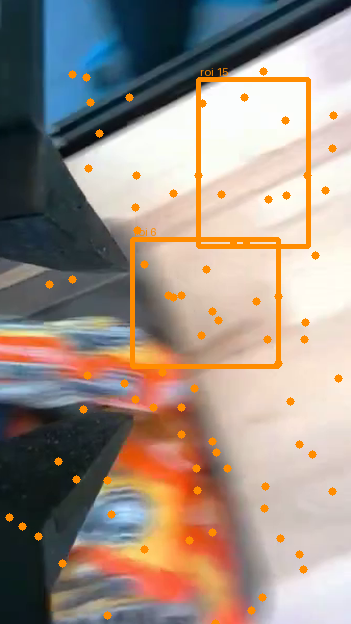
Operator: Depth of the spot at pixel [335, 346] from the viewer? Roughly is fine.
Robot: 22 cm
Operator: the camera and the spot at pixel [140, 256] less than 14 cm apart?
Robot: no
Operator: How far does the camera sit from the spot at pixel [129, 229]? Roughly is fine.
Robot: 24 cm
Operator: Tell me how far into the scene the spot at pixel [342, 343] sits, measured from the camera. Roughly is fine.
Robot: 22 cm
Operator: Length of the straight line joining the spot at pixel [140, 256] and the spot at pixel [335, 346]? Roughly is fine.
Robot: 14 cm
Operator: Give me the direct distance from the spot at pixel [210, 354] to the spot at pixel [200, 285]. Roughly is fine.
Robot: 5 cm
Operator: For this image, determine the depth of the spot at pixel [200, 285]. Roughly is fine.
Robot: 23 cm
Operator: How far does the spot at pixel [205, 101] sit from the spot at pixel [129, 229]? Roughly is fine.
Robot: 11 cm
